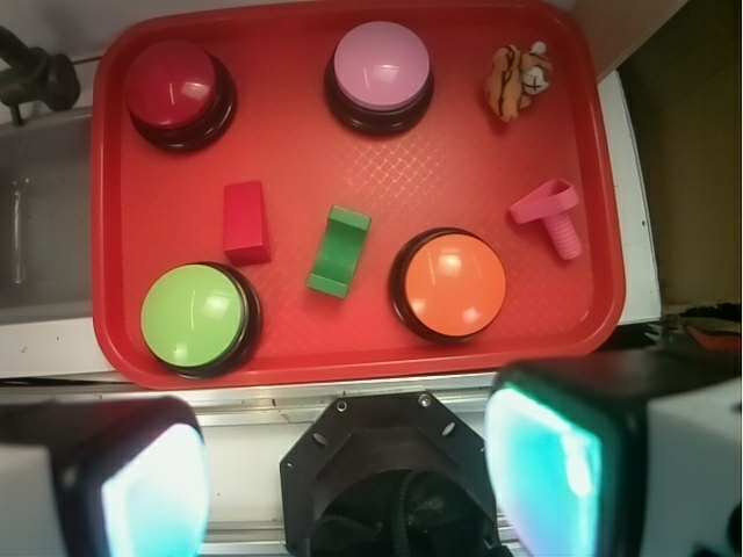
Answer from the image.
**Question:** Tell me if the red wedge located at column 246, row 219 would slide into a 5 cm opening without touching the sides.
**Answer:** Yep.

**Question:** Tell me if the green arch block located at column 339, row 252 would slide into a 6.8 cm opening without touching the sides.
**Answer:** Yep.

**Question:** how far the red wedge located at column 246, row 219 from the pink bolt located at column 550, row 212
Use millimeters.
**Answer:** 227 mm.

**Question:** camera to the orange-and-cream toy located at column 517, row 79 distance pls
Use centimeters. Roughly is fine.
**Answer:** 29 cm.

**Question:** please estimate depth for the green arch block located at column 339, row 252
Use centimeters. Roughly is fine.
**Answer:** 29 cm.

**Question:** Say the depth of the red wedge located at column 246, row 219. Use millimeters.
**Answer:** 289 mm.

